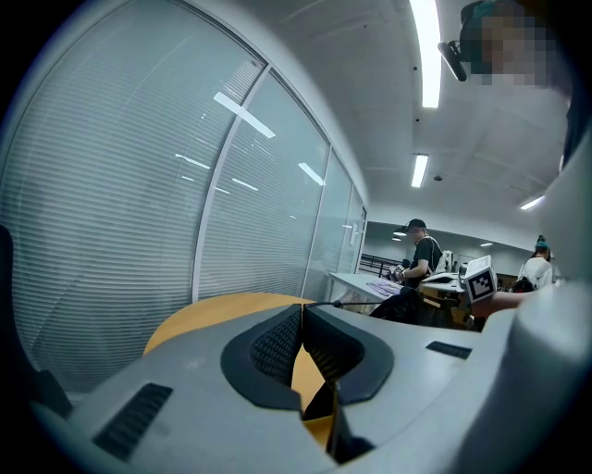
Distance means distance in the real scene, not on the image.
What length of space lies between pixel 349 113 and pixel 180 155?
2721 mm

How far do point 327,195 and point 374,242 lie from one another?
3777 mm

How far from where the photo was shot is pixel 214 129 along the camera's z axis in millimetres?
553

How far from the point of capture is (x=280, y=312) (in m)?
0.10

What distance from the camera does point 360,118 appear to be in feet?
6.46

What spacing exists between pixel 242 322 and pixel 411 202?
4.99m

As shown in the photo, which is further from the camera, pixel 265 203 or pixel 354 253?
pixel 354 253

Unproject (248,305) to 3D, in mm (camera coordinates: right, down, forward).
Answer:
(-280, 393, 711)

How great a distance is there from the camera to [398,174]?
310.6cm

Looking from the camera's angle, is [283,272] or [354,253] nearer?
[283,272]

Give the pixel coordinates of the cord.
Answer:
(326, 303)

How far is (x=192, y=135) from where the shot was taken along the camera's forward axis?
0.48 m

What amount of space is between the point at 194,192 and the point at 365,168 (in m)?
3.69

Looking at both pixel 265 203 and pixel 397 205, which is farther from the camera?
pixel 397 205

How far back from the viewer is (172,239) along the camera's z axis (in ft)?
1.69

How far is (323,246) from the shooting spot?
1.79 metres

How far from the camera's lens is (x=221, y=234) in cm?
71.5

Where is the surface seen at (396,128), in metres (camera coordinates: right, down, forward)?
(1.825, -2.009, 1.893)
